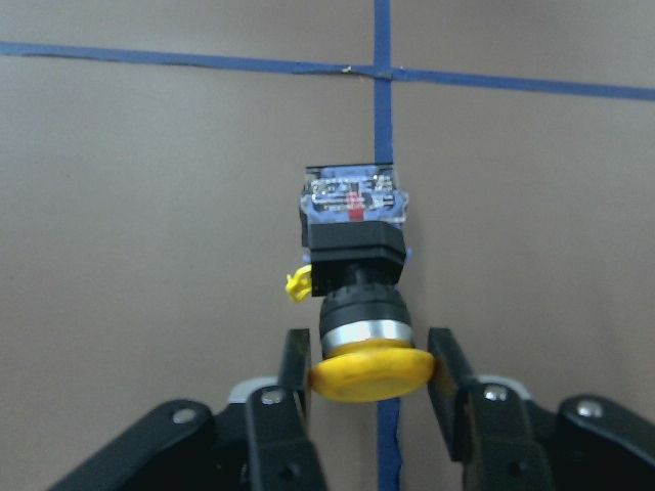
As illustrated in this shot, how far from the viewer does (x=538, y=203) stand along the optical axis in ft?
0.688

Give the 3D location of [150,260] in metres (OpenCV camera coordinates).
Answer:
(-0.073, 0.007, 0.189)

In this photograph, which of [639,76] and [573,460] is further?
[639,76]

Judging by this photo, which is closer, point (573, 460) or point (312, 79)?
point (573, 460)

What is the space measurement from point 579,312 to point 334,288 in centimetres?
10.6

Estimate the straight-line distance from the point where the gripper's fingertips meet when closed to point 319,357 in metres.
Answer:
0.020

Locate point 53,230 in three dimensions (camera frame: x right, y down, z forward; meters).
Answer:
(-0.114, -0.005, 0.192)

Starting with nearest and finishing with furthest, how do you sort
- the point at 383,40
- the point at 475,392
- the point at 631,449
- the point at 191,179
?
the point at 631,449
the point at 475,392
the point at 191,179
the point at 383,40

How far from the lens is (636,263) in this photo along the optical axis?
7.84 inches

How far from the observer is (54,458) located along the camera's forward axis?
0.503 feet

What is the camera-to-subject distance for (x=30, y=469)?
151 mm

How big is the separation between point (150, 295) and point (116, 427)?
48 millimetres

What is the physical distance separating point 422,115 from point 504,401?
0.154 meters

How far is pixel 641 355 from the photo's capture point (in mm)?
182

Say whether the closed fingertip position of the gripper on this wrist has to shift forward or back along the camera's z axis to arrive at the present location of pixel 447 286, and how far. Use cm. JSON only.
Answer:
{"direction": "forward", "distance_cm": 2.9}

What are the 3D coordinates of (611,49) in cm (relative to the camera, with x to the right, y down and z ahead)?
(15.2, -10.7, 26.3)

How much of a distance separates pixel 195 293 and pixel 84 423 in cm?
5.7

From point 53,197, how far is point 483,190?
0.183 metres

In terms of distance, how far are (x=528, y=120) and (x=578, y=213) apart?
0.174 ft

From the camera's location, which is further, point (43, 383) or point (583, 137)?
point (583, 137)

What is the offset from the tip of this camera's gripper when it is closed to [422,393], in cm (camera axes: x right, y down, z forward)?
(1.9, 1.3, 0.8)

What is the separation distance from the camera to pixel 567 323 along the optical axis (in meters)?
0.186

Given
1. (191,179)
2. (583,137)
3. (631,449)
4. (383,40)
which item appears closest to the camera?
(631,449)

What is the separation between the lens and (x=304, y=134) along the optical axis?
21.9cm

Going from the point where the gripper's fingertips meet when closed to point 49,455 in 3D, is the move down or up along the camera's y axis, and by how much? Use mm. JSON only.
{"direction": "down", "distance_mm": 30}

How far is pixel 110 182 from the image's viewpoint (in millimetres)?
204

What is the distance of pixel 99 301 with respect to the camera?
180 millimetres
